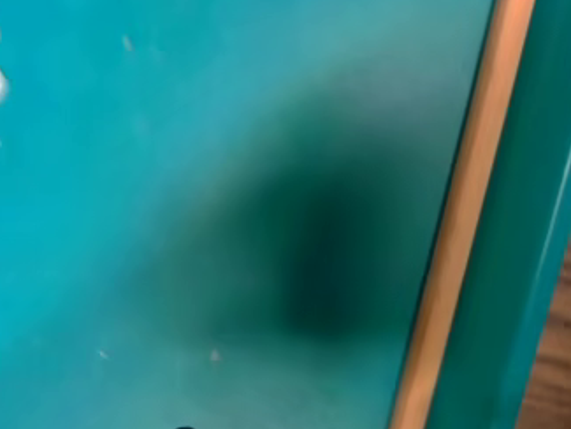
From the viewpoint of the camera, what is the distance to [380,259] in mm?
123

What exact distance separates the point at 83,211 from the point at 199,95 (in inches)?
1.41

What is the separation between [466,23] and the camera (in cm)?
11.7

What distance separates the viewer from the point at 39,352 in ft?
0.433

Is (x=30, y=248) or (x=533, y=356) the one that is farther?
(x=30, y=248)

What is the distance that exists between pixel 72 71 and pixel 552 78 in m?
0.099

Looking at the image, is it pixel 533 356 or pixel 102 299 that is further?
pixel 102 299

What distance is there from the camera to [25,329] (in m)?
0.132

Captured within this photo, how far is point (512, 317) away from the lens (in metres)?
0.110

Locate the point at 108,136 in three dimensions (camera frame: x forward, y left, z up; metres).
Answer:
(0.127, 0.038, 0.017)

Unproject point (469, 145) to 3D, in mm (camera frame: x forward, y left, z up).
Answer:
(116, -38, 14)

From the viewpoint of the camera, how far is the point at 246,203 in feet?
0.410

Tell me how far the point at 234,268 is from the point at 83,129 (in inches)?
1.73

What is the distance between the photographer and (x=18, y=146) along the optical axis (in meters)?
0.129

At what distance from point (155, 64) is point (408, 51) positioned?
0.053 m

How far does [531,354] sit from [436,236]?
31 millimetres

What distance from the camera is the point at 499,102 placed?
114mm

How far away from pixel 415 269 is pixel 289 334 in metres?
0.031

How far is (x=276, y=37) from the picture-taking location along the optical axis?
122 millimetres

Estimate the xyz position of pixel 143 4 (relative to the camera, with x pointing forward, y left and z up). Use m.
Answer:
(0.125, 0.029, 0.044)
